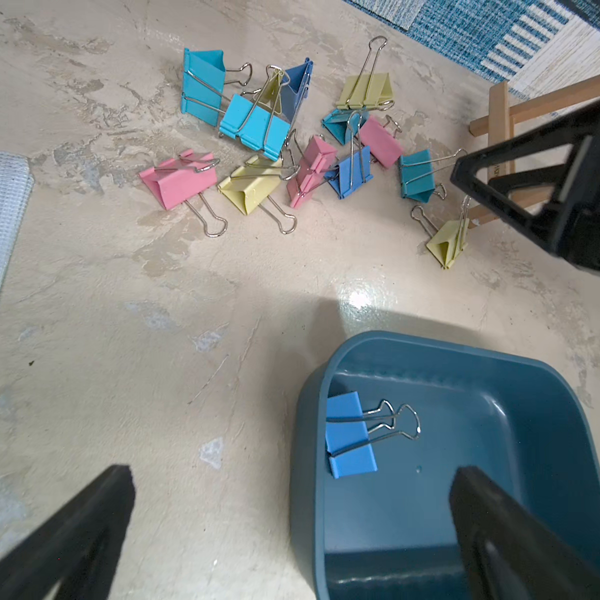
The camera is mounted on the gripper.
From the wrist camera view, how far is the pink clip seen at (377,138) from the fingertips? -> 13 inches
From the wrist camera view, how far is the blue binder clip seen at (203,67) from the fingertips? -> 11 inches
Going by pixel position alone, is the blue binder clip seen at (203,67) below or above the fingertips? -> above
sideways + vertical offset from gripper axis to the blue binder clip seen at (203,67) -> 3 inches to the left, then 5 inches up
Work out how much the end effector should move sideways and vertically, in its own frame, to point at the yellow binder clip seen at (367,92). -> 3 inches to the right, then 4 inches up
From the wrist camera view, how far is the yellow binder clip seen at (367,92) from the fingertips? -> 14 inches
